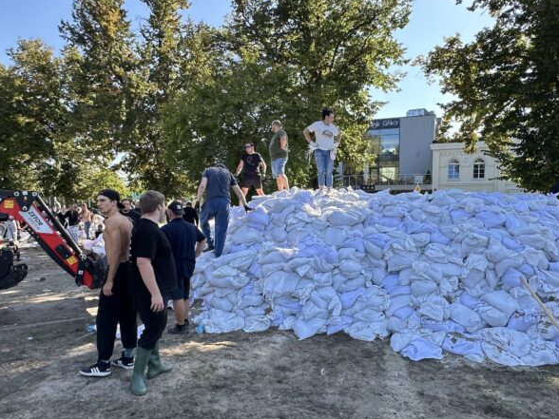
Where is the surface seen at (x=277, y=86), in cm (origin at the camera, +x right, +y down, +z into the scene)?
(2, -523, 1721)

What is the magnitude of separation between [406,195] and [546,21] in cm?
913

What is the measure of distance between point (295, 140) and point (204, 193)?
11.6m

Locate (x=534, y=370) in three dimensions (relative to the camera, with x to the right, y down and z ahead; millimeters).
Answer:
(2718, 1706, 3770)

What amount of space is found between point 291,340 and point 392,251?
1.96 m

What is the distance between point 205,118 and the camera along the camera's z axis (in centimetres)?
1710

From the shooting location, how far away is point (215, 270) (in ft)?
19.6

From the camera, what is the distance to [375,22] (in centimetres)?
1980

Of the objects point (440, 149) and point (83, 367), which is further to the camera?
point (440, 149)

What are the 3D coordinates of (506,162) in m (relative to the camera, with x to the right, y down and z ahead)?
(8.05, -1.63, 13.09)

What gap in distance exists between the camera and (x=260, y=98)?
16.8 m

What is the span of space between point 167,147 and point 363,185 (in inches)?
910

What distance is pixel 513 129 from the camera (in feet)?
42.1

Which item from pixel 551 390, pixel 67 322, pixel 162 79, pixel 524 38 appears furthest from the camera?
pixel 162 79

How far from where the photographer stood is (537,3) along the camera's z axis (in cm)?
1064

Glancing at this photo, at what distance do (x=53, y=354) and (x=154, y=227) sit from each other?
2.31 m

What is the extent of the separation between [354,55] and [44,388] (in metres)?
19.3

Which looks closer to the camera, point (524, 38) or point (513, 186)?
point (524, 38)

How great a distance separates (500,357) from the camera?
4.00 m

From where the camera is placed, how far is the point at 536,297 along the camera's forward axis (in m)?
4.43

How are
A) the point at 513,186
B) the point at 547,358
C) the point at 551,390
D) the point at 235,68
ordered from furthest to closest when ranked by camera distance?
1. the point at 513,186
2. the point at 235,68
3. the point at 547,358
4. the point at 551,390

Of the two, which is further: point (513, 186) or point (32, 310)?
point (513, 186)

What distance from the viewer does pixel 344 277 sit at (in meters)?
5.44
